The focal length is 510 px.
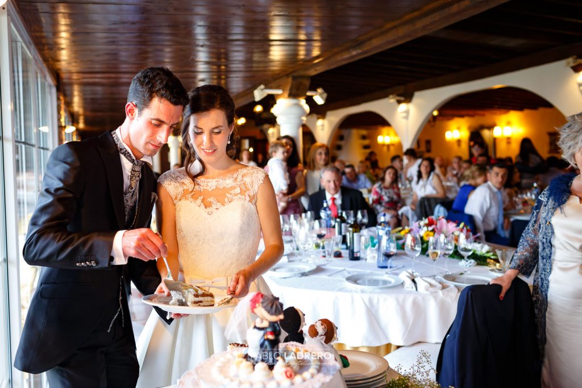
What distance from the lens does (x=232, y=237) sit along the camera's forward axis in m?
2.13

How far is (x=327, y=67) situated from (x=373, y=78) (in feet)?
15.1

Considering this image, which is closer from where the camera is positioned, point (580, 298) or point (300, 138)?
point (580, 298)

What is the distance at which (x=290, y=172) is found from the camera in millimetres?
6273

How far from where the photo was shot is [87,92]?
9031mm

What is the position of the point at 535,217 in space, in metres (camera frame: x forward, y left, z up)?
(2.41, -1.15, -0.11)

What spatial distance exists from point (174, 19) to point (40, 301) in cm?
324

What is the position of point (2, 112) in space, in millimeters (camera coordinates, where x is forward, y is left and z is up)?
(2635, 1492, 423)

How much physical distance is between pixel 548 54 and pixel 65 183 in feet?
27.2

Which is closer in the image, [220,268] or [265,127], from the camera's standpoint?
[220,268]

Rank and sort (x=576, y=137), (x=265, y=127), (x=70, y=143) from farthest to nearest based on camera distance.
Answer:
(x=265, y=127) > (x=576, y=137) > (x=70, y=143)

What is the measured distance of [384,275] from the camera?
9.54 feet

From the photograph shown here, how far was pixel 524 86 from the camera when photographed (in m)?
8.50

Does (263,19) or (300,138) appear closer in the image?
(263,19)

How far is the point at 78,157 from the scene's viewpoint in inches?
63.7

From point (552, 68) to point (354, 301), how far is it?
700cm

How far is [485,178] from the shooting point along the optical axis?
6.20 metres

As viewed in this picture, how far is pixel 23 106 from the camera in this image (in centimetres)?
370

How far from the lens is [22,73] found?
3789 mm

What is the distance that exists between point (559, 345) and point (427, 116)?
925cm

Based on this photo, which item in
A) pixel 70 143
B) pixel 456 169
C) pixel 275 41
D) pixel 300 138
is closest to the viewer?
pixel 70 143

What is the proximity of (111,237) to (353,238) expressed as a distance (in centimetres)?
222

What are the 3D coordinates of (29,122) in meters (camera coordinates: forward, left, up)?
(4.01, 2.06, 0.56)
